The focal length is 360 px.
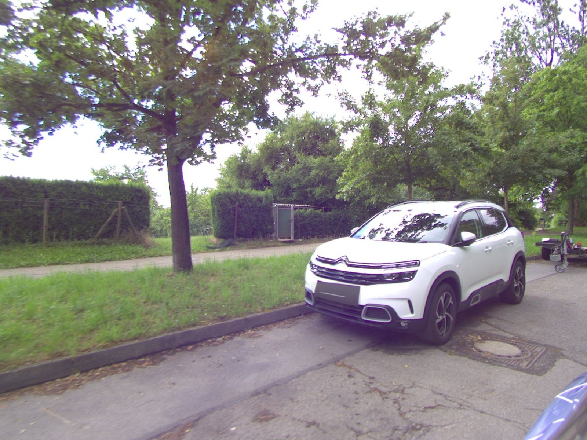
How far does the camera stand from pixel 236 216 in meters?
16.3

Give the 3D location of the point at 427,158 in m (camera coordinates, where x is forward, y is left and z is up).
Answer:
(11.77, -4.26, 1.87)

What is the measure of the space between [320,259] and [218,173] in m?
27.8

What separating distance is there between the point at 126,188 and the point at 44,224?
3.11 m

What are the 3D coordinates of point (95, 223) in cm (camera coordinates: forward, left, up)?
(1294, 723, -11)

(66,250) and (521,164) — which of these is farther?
(521,164)

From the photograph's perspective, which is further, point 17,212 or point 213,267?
point 17,212

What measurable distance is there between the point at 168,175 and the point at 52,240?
310 inches

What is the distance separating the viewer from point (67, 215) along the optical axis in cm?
1222

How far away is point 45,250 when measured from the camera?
36.3 ft

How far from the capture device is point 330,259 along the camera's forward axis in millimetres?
4614

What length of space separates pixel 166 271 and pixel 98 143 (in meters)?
3.03

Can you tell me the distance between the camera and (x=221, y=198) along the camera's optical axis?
52.5 feet

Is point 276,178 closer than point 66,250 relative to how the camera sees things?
No

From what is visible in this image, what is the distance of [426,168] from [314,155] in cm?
1251

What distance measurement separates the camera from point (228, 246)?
50.8 feet

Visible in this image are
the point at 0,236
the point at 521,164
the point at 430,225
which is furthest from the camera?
the point at 521,164

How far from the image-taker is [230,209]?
53.1ft

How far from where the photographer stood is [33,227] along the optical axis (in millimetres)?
11552

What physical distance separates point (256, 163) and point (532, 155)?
1555 centimetres

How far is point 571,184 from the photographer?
2210 cm

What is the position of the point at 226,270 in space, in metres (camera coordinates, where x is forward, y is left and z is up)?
(6.89, 1.27, -0.93)

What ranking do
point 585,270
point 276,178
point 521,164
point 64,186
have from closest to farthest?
point 585,270 → point 64,186 → point 521,164 → point 276,178
